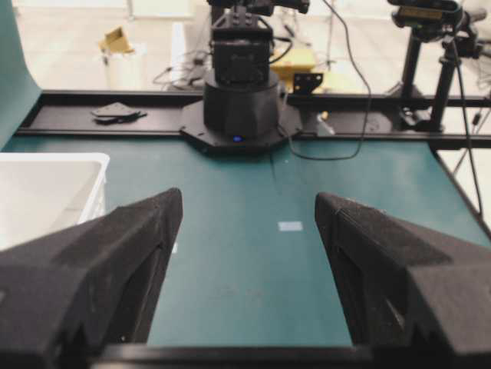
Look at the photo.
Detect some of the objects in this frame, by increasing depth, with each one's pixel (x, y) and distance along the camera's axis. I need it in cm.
white plastic bin: [41, 194], 53.5 cm
black metal plate: [116, 109], 89.0 cm
black metal plate: [304, 84], 94.4 cm
yellow box: [114, 41], 227.7 cm
white bucket: [126, 71], 229.5 cm

